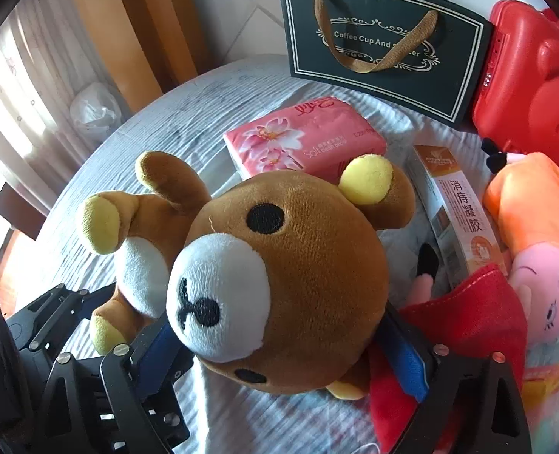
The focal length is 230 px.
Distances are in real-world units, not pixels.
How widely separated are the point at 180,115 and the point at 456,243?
0.395m

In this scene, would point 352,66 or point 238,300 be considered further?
point 352,66

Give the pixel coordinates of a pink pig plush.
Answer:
(542, 263)

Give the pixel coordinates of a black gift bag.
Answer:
(383,40)

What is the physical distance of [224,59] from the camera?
483 millimetres

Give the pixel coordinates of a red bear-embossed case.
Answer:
(531, 89)

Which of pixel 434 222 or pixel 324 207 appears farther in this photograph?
pixel 434 222

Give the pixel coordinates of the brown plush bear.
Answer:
[286,278]

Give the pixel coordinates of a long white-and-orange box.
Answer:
(455, 218)

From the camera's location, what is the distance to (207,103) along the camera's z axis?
32.4cm

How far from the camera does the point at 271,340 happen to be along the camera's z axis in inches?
2.75

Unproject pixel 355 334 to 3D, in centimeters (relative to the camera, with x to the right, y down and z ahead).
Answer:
(2.7, 3.8, 7.4)

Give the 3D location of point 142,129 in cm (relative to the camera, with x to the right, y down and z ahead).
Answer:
(-23.4, -16.9, 32.6)

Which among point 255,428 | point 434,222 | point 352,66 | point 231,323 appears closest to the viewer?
point 231,323

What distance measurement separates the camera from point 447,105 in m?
0.216

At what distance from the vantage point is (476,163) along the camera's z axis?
20.4 centimetres

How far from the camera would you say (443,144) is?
0.223 m

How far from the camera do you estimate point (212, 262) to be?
2.64 inches

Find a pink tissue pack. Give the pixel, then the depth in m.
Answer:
[305,138], 0.166 m

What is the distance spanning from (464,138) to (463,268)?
21.1cm

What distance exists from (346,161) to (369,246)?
10.6 cm

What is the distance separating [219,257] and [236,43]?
1.907 feet

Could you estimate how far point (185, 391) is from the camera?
0.136 meters
